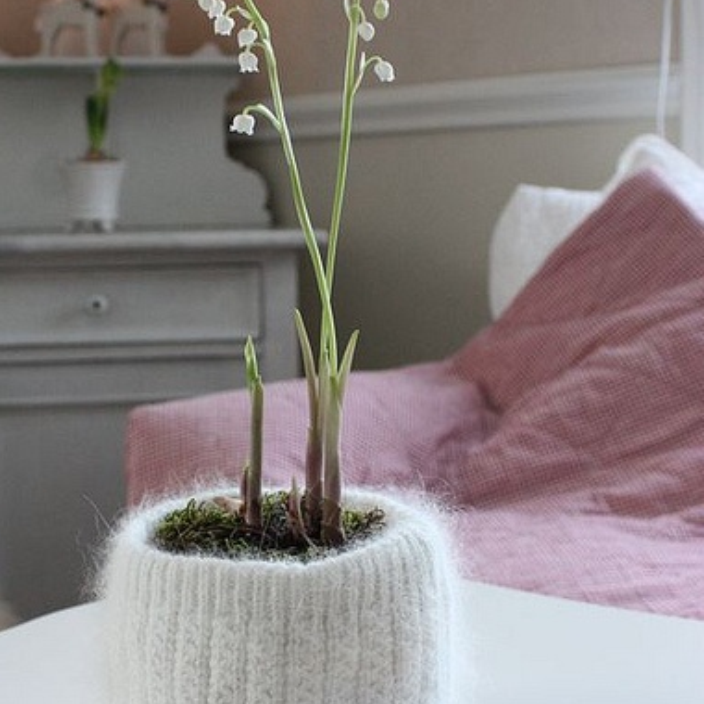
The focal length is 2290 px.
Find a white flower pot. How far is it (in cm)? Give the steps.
Location: (280, 671)
Endpoints: (113, 701), (451, 641)
Size in the image = √((451 - 113)² + (701 - 641)²) = 343 px
Physical size ≈ 12.9 cm
Depth = focal length × physical size / size in the image = 2290 × 12.9 / 343 = 86.1 cm
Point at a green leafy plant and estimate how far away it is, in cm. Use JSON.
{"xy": [325, 349], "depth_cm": 86.8}
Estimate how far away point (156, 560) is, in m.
0.869
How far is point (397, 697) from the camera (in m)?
0.869
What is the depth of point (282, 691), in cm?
84.9
